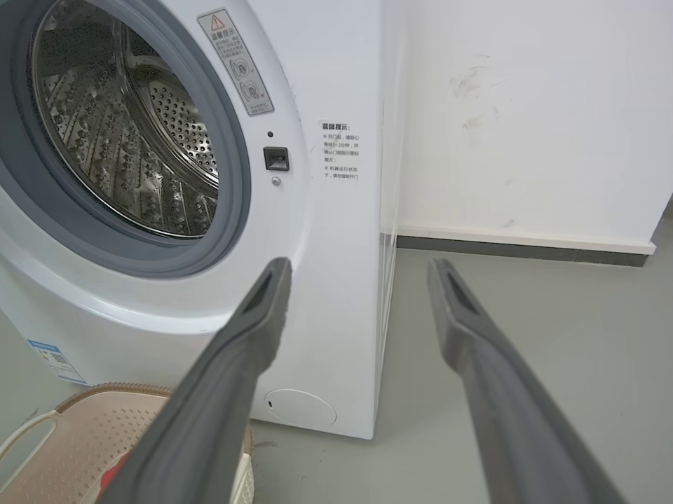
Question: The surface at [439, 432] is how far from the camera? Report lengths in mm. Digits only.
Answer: 573

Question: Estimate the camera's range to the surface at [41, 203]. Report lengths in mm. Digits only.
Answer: 438

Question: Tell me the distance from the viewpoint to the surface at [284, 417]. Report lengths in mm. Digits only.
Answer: 556

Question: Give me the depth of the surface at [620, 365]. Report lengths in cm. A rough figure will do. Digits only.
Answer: 65

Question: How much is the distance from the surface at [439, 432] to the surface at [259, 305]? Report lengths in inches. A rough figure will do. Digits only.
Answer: 23

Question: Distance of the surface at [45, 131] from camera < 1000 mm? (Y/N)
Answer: Y

